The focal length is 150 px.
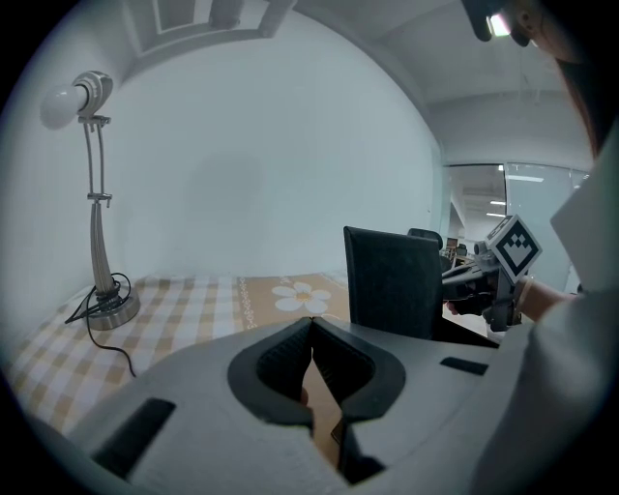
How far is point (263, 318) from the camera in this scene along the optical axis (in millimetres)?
291

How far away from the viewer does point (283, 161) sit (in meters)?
0.480

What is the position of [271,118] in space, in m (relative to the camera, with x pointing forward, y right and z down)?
(0.418, -0.139, -0.468)

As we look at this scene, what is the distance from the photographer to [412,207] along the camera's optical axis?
41.51 inches

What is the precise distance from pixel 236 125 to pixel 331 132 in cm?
40.0

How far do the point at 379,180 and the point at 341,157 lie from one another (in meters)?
0.311

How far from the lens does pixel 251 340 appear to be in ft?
0.230

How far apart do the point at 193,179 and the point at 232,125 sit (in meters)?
0.220

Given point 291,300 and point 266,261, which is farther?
point 266,261

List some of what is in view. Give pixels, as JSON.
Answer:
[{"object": "glass partition", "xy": [484, 198]}]

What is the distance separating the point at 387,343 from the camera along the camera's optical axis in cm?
6.5

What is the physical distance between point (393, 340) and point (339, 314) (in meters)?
0.289

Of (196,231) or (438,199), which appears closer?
(196,231)

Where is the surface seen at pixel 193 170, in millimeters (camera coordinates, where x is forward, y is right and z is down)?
(342, -349, -232)

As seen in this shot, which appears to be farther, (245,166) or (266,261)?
(266,261)

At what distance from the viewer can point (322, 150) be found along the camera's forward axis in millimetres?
548

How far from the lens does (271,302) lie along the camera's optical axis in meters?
0.361

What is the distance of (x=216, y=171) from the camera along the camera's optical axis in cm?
37.7
